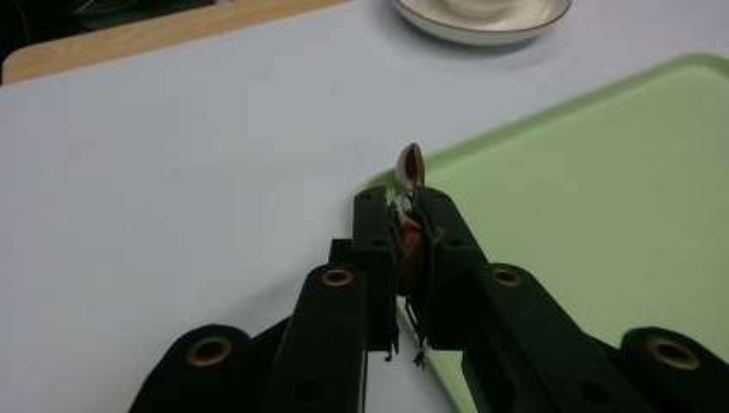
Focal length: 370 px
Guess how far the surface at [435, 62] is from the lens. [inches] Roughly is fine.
Close to 13 in.
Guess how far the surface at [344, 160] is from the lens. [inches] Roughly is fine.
Close to 11 in.
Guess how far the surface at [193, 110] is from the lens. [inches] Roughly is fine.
Close to 12 in.
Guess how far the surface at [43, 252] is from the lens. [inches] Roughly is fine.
Close to 9 in.
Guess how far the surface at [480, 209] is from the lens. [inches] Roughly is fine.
Close to 10 in.
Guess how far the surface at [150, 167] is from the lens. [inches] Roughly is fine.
Close to 11 in.
